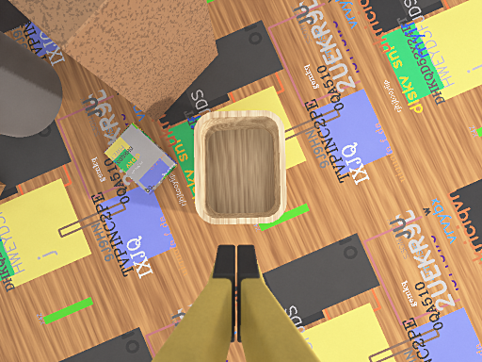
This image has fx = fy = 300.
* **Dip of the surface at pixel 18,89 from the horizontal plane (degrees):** 90
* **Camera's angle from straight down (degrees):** 2
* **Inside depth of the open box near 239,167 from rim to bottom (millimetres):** 46
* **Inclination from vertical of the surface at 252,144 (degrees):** 90
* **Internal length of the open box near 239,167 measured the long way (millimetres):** 73
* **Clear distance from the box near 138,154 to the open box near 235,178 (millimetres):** 23
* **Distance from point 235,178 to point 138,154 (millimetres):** 88
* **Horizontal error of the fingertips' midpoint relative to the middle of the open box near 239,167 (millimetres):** 50
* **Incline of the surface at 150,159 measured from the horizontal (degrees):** 0
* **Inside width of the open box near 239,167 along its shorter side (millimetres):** 57
